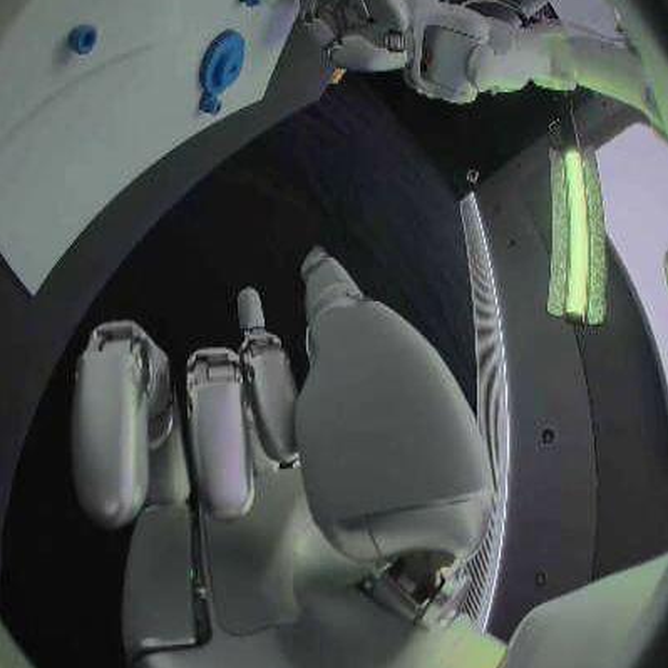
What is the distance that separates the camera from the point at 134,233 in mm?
192

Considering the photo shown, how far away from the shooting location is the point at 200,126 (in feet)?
0.62

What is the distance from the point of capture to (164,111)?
0.13 metres

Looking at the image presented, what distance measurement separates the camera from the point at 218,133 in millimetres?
259

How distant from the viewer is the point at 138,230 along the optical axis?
0.20 meters

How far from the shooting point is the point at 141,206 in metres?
0.18

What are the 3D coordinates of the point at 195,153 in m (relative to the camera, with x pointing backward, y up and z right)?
(-0.232, 0.202, -0.187)

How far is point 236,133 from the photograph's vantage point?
0.30 metres

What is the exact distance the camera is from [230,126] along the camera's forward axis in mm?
275

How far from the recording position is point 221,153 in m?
0.30
